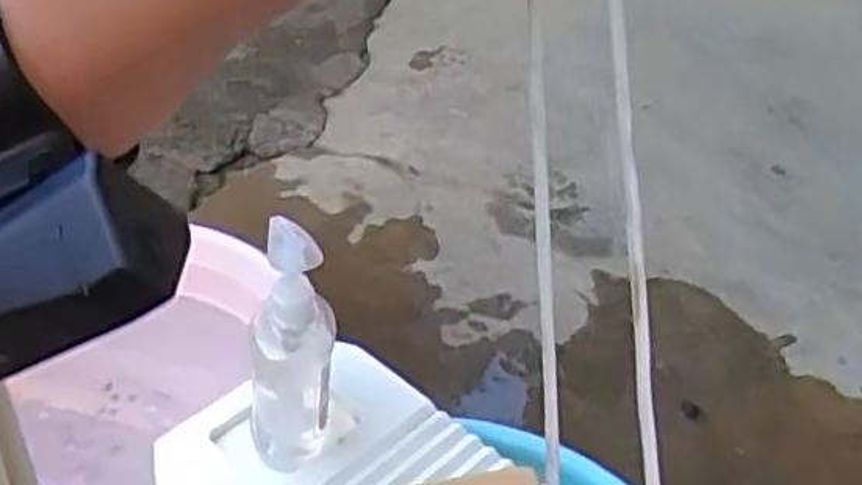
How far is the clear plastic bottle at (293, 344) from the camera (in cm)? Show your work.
Opposite edges: (301, 227), (280, 471)
Real size ≈ 15.6 cm
Size in pixels = √((301 - 280)² + (471 - 227)²) = 245 px
Focal length ≈ 980 px
Distance from the camera = focal length · real size / size in pixels = 980 · 15.6 / 245 = 62.4 cm
